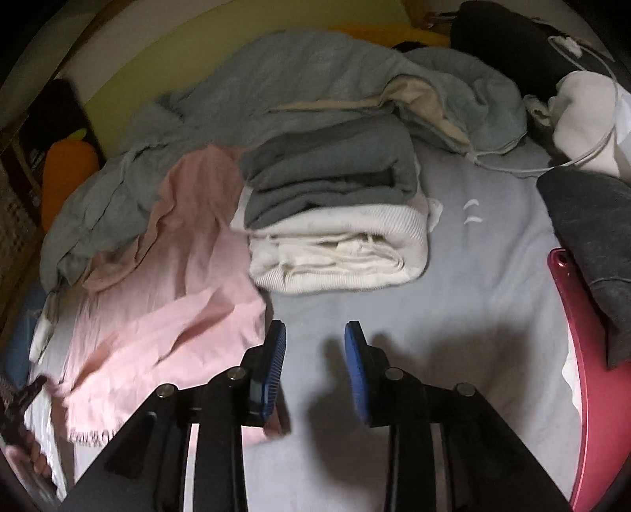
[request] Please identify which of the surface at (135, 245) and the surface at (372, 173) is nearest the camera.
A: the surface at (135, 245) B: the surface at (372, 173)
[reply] B
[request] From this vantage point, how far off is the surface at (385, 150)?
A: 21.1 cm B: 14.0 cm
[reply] B
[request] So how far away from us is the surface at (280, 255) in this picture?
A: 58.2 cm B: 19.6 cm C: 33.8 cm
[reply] B
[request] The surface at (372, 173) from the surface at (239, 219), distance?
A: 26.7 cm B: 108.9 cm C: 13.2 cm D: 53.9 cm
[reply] C
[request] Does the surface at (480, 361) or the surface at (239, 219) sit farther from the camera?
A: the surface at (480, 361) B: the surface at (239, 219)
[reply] B
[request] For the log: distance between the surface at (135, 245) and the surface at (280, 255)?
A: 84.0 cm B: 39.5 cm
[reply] B
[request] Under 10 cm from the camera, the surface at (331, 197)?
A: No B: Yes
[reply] A
